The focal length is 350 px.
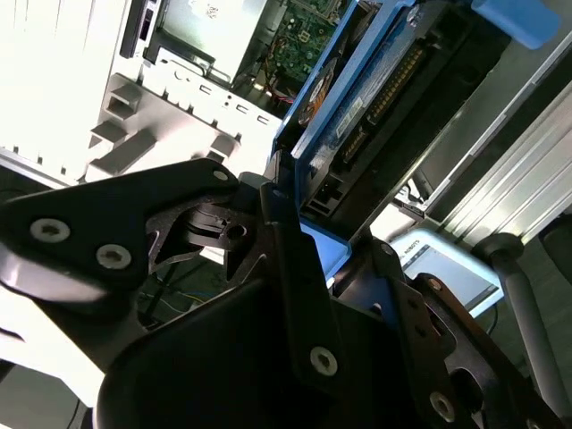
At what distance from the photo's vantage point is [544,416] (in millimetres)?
85

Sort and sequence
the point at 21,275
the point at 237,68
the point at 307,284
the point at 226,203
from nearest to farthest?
the point at 21,275
the point at 307,284
the point at 226,203
the point at 237,68

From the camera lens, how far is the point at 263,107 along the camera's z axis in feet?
1.128

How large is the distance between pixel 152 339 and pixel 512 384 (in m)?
0.089

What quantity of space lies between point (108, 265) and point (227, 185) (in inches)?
1.88

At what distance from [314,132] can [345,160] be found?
31 millimetres

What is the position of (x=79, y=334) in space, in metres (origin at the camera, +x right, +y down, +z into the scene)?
(-0.036, 0.022, 0.062)

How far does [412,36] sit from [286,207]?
0.214 ft

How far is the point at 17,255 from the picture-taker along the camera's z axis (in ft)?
0.200

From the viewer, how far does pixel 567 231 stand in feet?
2.289

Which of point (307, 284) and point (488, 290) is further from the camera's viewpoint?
point (488, 290)

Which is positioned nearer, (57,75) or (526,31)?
(526,31)

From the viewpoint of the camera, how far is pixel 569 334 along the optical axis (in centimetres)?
177.6

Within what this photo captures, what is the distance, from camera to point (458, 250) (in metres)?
0.569

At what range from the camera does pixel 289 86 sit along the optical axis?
38.7 centimetres

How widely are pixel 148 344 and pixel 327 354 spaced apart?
0.109 feet

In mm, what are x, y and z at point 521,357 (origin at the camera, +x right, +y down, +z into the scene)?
(1293, 788, 1909)

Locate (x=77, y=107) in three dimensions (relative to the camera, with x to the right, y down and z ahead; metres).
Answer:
(-0.313, -0.159, 0.530)

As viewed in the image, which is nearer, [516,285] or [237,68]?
[237,68]

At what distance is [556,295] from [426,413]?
206.5 cm

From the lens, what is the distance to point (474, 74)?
107 mm

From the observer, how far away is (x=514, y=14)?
95 millimetres

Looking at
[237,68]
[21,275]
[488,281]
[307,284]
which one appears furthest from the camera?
[488,281]
